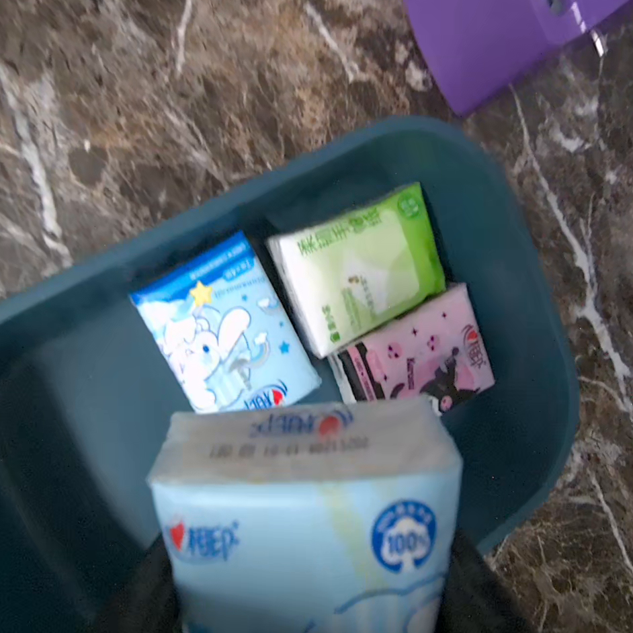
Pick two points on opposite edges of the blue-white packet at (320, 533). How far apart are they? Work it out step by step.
True size ≈ 4.3 cm
Edges: (162, 533), (454, 533)
Apparent size = 454 - 162 = 292 px
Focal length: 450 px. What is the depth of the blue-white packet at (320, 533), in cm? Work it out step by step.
Depth = focal length * true size / apparent size = 450 * 4.3 / 292 = 6.6 cm
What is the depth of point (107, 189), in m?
0.204
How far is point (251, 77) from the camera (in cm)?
22.2
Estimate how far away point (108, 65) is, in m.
0.204
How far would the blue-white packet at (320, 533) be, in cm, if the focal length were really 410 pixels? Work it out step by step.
Depth = focal length * true size / apparent size = 410 * 4.3 / 292 = 6.0 cm
